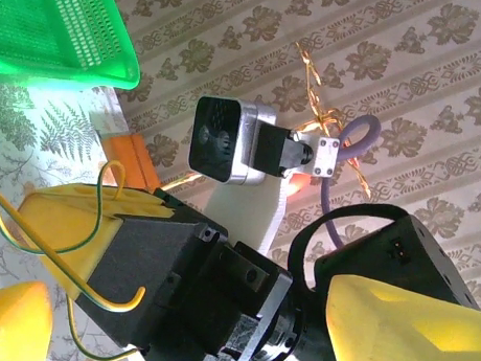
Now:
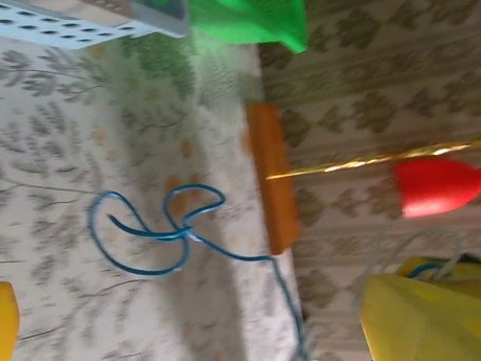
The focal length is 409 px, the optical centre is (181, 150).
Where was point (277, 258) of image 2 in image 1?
hidden
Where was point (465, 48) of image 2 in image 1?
[280, 58]
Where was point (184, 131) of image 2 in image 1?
[24, 176]
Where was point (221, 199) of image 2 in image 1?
hidden
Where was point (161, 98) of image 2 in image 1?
out of view
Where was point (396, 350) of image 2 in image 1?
on the gripper
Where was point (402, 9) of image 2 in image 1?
[226, 34]
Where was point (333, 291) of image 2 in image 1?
hidden
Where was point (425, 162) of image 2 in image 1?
hidden
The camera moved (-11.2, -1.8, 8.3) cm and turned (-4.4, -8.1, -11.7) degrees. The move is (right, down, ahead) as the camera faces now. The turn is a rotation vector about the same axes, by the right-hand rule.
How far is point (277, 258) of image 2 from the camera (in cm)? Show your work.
Same point in image 1: hidden, so can't triangulate
Depth by eye ≈ 60.5 cm
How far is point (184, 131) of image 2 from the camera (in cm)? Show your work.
Same point in image 1: (24, 176)
Lens distortion: small
With the camera's turn undone = (24, 176) rotated by (4.4, 8.1, 11.7) degrees = (88, 119)
Parallax in x = 88 − 184 = -96 px
Pixels from centre = 88 − 181 = -93 px
Depth = (focal length × move right − pixels from centre × move ahead) / parallax = (409 × (-11.2) − (-93) × 8.3) / (-96) = (-4580.8 − (-771.9)) / (-96) = -3808.9 / (-96) = 39.7 cm
